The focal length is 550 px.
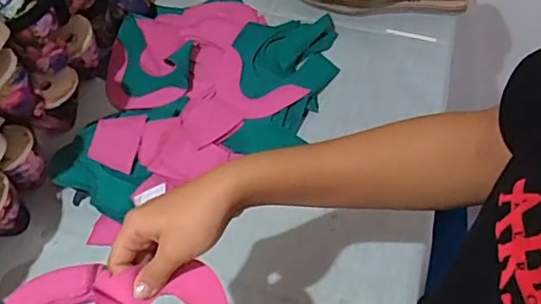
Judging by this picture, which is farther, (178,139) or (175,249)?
(178,139)

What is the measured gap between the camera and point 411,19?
752 millimetres

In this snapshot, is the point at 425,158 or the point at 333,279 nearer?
the point at 425,158

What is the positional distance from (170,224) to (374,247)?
0.28 m

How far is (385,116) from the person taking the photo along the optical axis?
2.280 ft

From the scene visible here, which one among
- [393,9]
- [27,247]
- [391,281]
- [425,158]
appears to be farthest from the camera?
[393,9]

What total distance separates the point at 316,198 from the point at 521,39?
0.77 m

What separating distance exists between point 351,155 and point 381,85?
0.33 m

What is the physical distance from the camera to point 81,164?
66.5cm

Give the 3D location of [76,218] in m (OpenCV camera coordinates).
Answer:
(-0.226, 0.076, 0.675)

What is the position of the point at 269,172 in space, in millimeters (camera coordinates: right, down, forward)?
(0, 15, 409)

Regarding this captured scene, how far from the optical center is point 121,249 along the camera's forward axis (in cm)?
42.8

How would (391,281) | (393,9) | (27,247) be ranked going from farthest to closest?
1. (393,9)
2. (27,247)
3. (391,281)

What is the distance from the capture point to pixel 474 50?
102.3cm

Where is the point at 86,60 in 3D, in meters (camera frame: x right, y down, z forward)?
(-0.235, -0.119, 0.717)

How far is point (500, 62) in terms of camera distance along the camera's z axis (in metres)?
1.05

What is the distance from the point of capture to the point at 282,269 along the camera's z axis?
618mm

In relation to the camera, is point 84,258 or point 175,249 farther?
point 84,258

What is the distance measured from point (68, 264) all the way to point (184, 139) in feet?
0.62

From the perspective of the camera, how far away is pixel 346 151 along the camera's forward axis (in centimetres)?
41.3

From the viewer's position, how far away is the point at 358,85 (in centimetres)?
71.6

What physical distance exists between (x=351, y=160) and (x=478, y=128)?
0.10 metres

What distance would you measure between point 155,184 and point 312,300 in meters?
0.22
